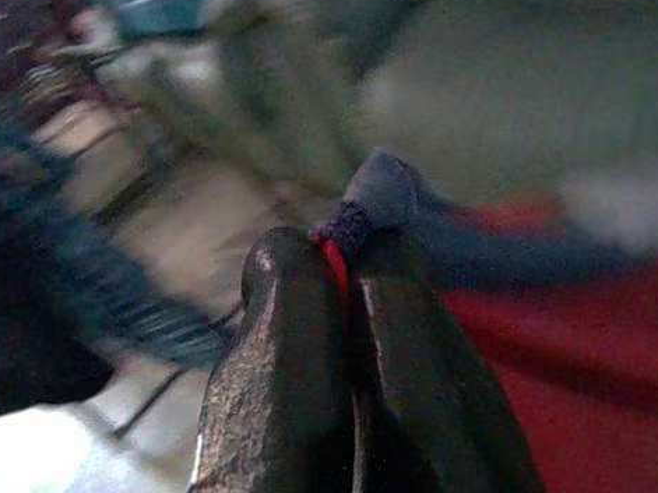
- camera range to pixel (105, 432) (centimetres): 96
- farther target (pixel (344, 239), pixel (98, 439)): pixel (98, 439)
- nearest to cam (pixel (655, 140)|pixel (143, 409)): pixel (655, 140)
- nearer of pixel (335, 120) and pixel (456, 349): pixel (456, 349)
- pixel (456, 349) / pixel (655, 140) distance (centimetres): 50
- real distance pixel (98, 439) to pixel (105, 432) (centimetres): 5
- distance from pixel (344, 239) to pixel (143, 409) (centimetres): 99
